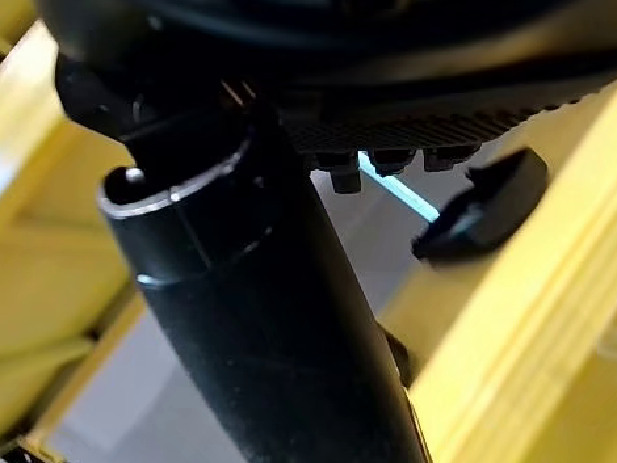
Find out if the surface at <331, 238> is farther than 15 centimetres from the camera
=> no
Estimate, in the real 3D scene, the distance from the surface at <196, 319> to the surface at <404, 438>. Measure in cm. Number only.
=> 5.0
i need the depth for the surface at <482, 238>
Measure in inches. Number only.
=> 16.1
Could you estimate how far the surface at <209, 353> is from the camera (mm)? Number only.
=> 65
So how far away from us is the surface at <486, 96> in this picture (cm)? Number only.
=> 6.1
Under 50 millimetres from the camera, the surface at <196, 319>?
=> no
